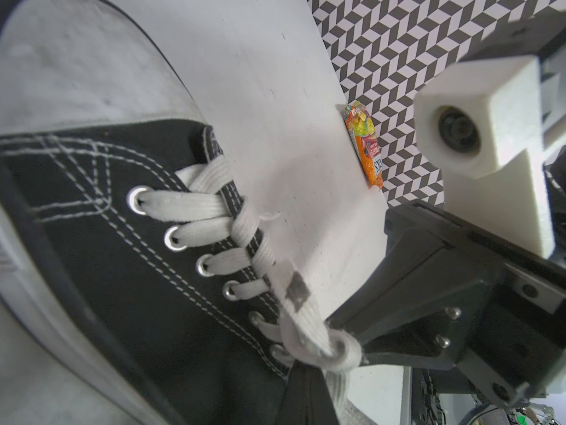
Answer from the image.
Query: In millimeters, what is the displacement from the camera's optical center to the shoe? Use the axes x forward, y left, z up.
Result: (68, 54, 0)
